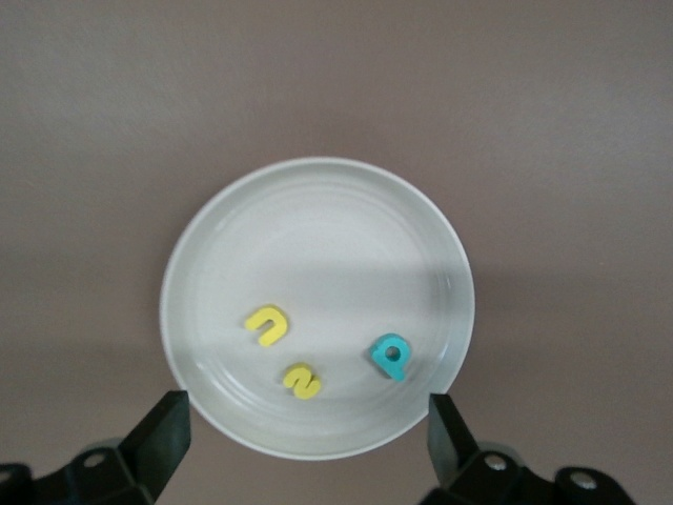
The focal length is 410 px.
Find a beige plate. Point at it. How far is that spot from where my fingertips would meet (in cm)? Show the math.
Where the fingertips would meet: pixel (312, 402), depth ≈ 16.4 cm
Beige plate: pixel (315, 231), depth ≈ 26.9 cm
Forward = object depth - fingertip depth = 26.9 - 16.4 = 10.5 cm
Right of the fingertips ≈ -0.4 cm
Down from the fingertips ≈ -7.4 cm
Straight-line distance = √(forward² + right² + down²) = √(10.5² + (-0.4)² + (-7.4)²) = 12.9 cm
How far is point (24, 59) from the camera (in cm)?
24.0
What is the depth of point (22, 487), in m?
0.098
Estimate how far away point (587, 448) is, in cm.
32.6
